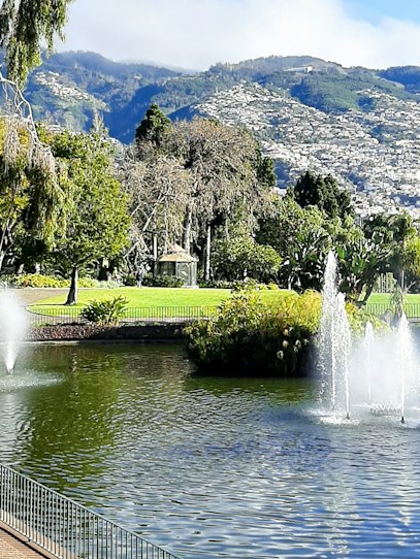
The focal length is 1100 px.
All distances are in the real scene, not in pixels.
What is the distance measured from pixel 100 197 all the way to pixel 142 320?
9.14 m

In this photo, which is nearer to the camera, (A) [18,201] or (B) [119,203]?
(A) [18,201]

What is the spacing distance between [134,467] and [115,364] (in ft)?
63.0

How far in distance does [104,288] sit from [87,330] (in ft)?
66.7

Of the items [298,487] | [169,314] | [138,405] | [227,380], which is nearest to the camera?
[298,487]

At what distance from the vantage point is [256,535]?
1790cm

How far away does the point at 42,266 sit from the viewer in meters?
71.0

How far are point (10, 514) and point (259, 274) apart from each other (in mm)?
59031

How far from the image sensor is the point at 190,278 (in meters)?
77.8

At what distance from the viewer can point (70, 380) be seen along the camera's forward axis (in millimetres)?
38237

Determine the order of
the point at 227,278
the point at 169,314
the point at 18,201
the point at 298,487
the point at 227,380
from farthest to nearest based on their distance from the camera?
the point at 227,278
the point at 169,314
the point at 227,380
the point at 18,201
the point at 298,487

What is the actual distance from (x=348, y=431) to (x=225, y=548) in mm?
10873

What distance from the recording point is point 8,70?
23.8 m

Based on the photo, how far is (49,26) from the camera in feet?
77.3

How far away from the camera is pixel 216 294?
7112 centimetres

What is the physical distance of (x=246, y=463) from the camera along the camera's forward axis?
23604mm

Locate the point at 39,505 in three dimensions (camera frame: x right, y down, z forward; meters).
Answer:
(-2.60, 3.42, 17.64)

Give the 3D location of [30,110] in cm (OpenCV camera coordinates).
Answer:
(-393, -369, 2392)

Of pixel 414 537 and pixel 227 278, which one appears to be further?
pixel 227 278

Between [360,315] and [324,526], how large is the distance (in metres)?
26.6

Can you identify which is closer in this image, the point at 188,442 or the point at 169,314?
the point at 188,442

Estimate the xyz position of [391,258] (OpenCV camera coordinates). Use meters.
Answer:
(12.80, -1.50, 77.36)

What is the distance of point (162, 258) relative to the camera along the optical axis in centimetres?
7852
